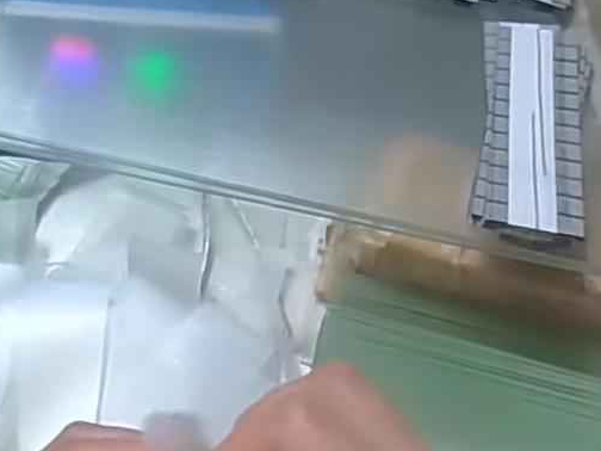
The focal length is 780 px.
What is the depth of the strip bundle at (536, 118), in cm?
37.2
